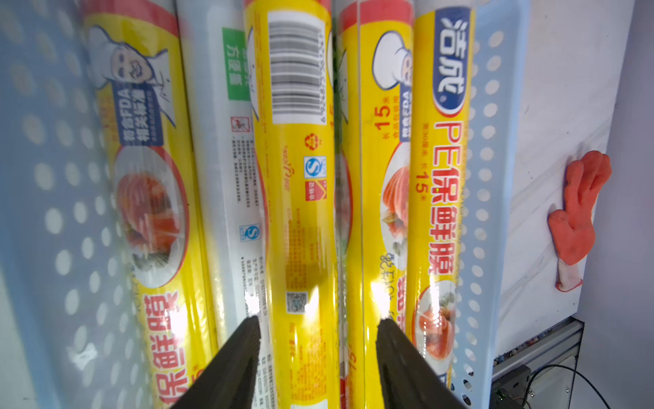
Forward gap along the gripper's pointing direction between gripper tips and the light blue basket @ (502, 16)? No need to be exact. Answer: 13 cm
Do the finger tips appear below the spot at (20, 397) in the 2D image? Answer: no
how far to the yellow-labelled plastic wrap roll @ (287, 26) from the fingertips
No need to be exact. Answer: 12 cm
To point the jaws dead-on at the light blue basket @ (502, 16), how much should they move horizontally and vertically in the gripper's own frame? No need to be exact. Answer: 12 cm to the right; 12 cm up
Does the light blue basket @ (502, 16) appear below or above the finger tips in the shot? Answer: above
